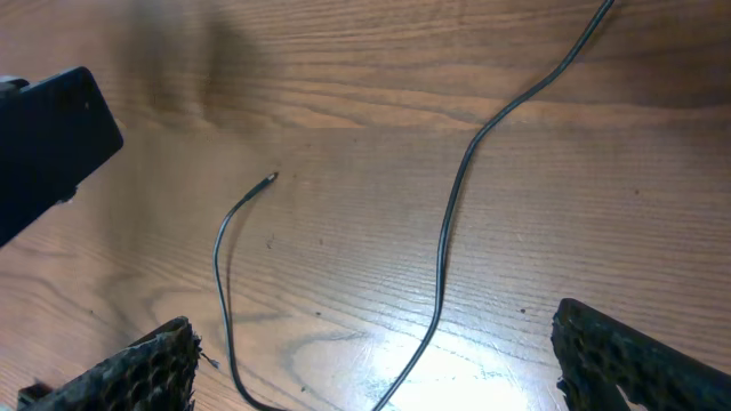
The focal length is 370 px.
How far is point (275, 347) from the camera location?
14.08 inches

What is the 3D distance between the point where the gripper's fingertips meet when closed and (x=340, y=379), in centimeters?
26.1

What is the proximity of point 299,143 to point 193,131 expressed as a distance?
5.86 inches

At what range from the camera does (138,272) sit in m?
0.452

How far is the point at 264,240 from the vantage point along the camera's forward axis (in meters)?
0.368

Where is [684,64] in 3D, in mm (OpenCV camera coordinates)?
(202, -87, 230)

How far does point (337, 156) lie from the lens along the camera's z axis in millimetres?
336

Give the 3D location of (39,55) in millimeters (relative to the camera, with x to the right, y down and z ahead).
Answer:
(-509, -234, 580)

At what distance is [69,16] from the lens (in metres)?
0.547

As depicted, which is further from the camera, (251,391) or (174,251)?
(174,251)

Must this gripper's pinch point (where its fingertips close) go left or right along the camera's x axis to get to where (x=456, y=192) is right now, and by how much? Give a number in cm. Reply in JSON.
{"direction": "right", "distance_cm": 7.2}

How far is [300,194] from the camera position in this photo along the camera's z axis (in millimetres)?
351

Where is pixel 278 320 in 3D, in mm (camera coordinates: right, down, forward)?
(-81, 113, 358)

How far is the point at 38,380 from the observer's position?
1.781 ft

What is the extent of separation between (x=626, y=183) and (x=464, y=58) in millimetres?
145

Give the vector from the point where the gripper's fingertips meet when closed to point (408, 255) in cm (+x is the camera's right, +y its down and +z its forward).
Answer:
(3.8, 0.7, 20.8)

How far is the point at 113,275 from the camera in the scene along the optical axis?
474 millimetres

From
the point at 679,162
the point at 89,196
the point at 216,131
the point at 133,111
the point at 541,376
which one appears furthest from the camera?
the point at 89,196

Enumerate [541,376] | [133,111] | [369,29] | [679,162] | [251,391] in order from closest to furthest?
[679,162], [541,376], [369,29], [251,391], [133,111]

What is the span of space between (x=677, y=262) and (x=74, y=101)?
44.0cm

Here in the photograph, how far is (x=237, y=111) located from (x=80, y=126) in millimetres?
140

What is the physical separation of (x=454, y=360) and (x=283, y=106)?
0.274 meters

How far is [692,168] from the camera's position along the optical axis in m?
0.226

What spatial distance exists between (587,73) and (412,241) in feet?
0.566

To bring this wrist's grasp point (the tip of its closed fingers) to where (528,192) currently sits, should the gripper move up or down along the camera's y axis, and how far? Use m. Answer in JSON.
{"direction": "up", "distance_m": 0.043}

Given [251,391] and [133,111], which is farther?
[133,111]
